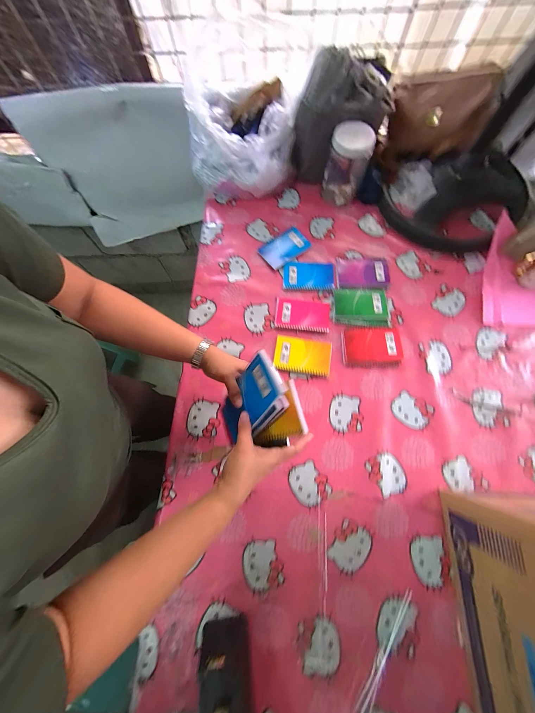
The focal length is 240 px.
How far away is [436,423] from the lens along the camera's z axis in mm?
522

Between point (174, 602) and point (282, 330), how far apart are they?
1.874 ft

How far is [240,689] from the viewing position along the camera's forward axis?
0.351m

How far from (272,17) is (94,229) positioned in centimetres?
85.0

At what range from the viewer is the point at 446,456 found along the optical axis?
1.648 ft

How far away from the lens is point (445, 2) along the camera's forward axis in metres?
0.528

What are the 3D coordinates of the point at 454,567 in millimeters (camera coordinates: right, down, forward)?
(336, 378, 433)

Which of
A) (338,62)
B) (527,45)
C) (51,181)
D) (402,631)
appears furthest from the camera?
(51,181)

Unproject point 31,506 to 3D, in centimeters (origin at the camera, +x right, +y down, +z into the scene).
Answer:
(-16.5, 10.5, 16.9)

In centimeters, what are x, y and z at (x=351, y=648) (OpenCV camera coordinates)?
(14.5, 50.5, 41.8)

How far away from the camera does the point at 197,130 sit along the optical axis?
62.7cm

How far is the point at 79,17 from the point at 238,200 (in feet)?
1.680

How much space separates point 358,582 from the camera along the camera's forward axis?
0.450m

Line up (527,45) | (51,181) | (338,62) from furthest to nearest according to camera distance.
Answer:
(51,181) > (527,45) > (338,62)

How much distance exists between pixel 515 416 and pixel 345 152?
0.708m

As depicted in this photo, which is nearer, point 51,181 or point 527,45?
point 527,45

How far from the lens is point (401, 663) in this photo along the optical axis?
1.370ft

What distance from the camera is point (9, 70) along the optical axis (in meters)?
0.613

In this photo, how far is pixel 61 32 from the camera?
577mm

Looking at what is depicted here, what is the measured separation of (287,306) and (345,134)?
16.85 inches

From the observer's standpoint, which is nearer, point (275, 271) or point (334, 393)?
point (334, 393)

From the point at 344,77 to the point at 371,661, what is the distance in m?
1.119

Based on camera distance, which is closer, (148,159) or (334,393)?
(334,393)
